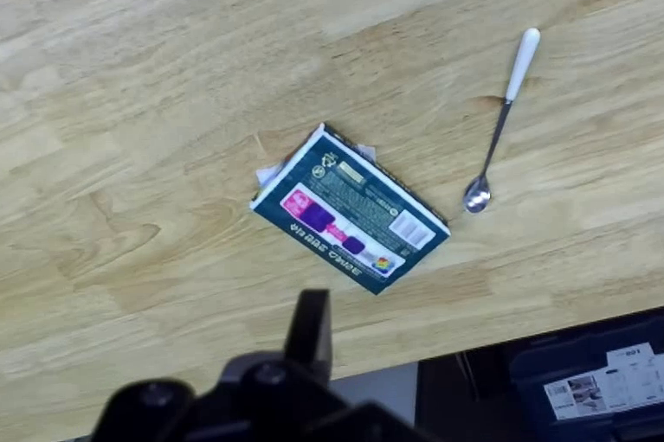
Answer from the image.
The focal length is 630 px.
Measure the straight-line distance from the counter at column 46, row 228 to the silver spoon at column 500, row 124. (Unit: cm)
48.3 centimeters
Please compare the silver spoon and the counter and say which is nearer to the camera.
the silver spoon
how long is the dark green box actually, not in the image
(Unit: cm)
15.9 centimeters
Estimate depth: the dark green box. (Unit: cm)
58.8 centimeters
